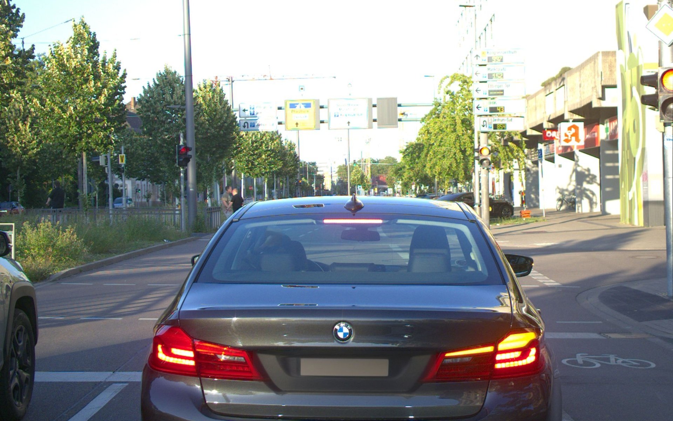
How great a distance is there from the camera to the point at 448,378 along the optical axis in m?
4.54

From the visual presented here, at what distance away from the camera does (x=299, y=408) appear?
14.9 ft

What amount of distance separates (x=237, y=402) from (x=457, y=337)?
2.89 feet

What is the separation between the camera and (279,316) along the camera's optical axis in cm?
447

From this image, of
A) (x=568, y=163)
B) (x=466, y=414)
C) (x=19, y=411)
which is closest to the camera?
(x=466, y=414)

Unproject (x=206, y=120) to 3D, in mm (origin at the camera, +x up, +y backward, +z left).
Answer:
(3676, -51680, 5480)

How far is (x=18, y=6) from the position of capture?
86.1ft

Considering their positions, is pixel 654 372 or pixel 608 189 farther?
pixel 608 189

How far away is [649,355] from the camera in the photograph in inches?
444

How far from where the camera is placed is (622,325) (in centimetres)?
1389

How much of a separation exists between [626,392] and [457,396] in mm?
5175

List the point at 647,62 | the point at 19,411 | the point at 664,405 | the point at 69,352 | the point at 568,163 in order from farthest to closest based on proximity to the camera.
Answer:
the point at 568,163 → the point at 647,62 → the point at 69,352 → the point at 664,405 → the point at 19,411

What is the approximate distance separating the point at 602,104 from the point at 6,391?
50.1 meters

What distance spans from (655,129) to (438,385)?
38436 mm

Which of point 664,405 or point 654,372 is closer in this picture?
point 664,405

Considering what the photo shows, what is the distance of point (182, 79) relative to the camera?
171 feet

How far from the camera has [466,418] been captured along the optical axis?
14.8 ft

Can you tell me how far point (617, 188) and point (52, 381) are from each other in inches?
1894

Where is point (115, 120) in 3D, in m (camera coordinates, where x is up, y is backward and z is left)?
(2.43, -34.52, 6.29)

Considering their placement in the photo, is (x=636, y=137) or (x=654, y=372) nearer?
(x=654, y=372)

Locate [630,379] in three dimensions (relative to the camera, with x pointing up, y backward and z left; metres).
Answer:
(-1.41, -9.85, -2.43)

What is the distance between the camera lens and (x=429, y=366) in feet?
14.7

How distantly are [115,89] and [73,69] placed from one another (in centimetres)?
157
